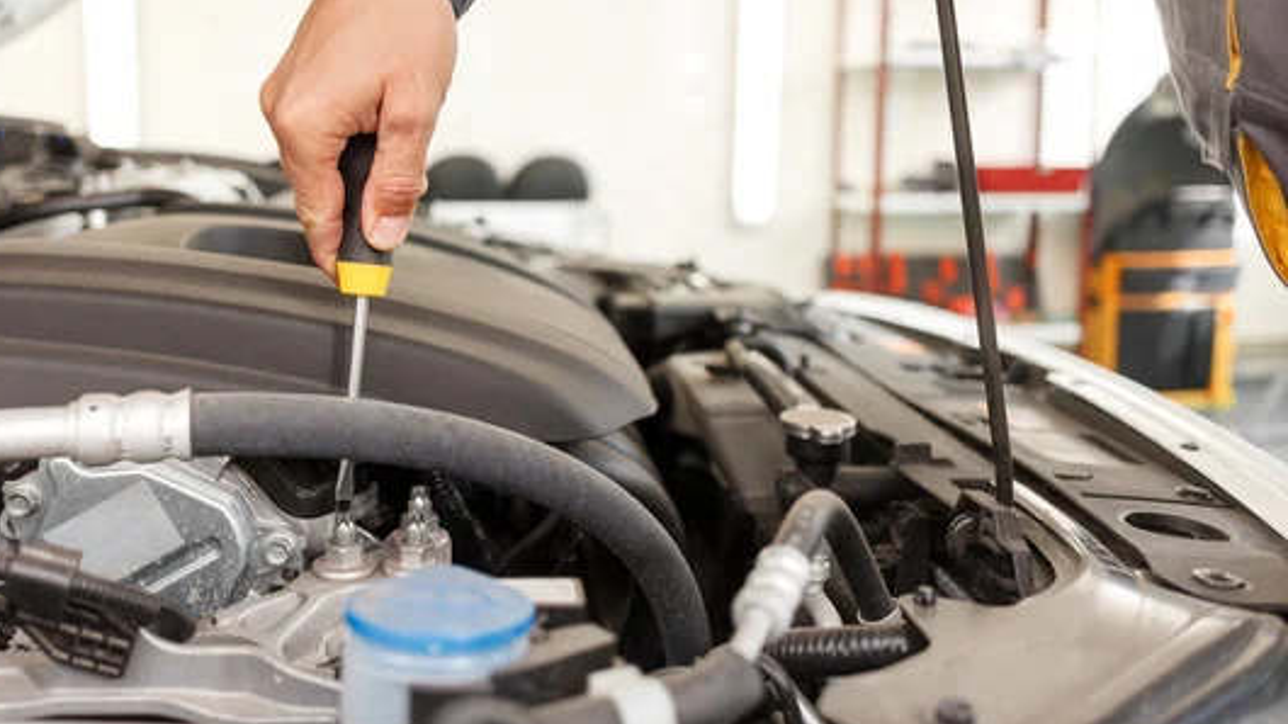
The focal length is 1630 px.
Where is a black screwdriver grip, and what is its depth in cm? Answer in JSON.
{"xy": [353, 217], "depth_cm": 83.3}
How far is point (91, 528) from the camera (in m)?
0.765
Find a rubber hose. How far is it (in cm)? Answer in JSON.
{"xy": [462, 462], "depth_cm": 69.2}
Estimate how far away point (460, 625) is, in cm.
58.0
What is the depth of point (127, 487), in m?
0.767
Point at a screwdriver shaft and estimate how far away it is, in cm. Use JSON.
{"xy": [353, 392], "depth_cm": 78.1}
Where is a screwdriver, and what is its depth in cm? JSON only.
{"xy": [356, 280], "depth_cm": 81.4}
